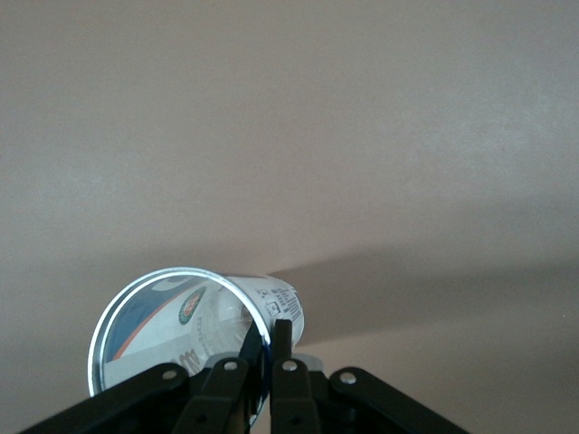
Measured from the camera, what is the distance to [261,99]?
1.087 ft

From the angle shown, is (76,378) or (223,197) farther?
(76,378)

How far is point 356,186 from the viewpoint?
0.329 meters

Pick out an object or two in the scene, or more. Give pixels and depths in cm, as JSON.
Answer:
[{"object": "tennis can", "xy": [194, 320], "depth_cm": 20.3}]

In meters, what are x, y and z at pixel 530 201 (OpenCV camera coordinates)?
(0.217, -0.018, 0.317)

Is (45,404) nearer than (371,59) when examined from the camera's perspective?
No

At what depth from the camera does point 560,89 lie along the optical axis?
0.309 metres

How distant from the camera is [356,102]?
0.324m

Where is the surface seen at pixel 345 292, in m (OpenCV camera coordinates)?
(0.051, 0.069, 0.336)

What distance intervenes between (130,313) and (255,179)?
0.641 ft

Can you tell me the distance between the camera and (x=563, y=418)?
32.8cm

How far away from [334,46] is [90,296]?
1.131 ft

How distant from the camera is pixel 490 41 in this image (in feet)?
1.021

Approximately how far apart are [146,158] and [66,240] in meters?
0.120

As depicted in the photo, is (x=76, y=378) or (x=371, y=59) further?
(x=76, y=378)

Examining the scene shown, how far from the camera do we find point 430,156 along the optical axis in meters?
0.322

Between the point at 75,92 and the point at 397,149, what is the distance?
0.320 metres

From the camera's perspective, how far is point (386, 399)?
10.0 cm
